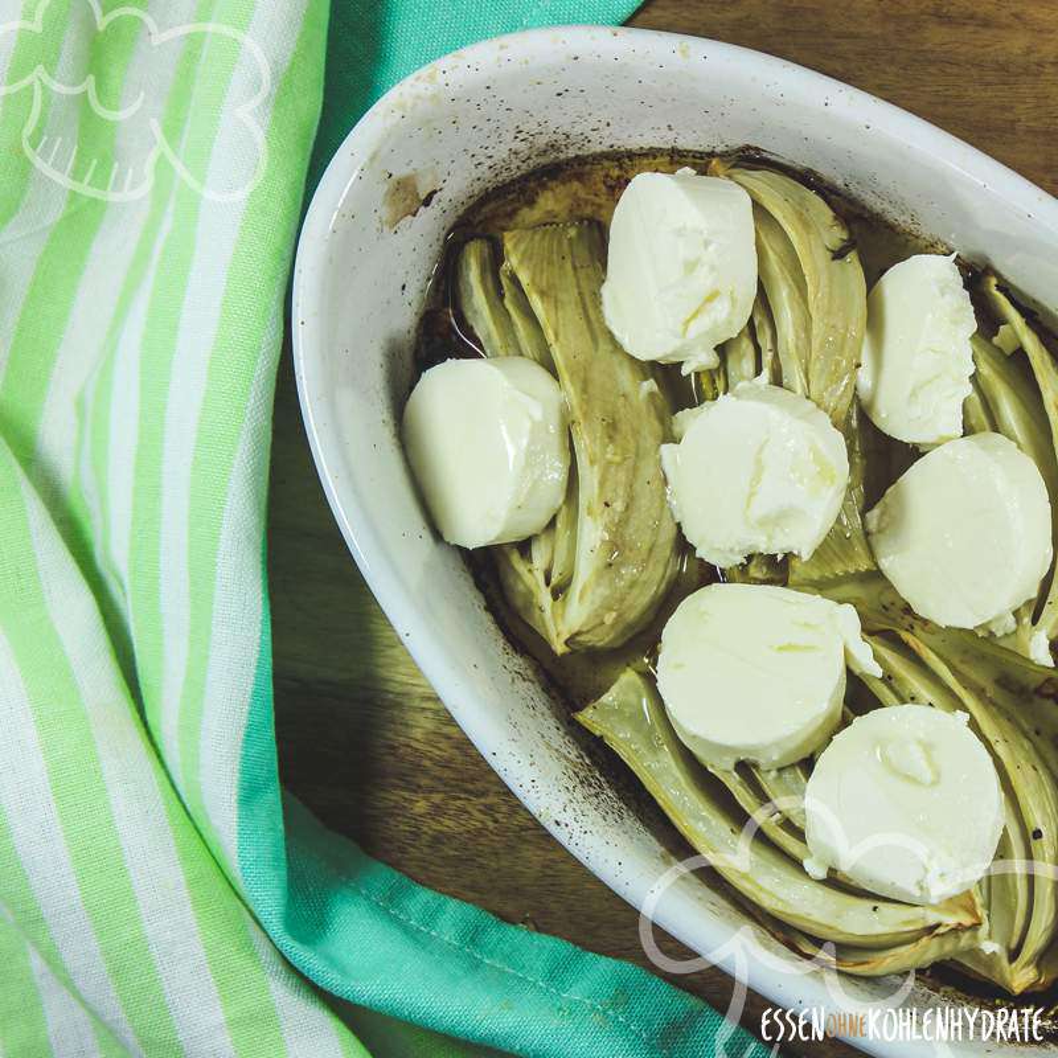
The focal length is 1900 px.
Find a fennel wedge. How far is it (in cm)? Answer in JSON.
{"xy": [606, 433], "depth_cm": 42.3}
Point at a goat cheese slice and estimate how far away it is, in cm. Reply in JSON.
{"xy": [758, 672], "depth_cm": 41.3}
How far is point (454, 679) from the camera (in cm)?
41.4
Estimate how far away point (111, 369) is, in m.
0.449
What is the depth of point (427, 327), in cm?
45.0
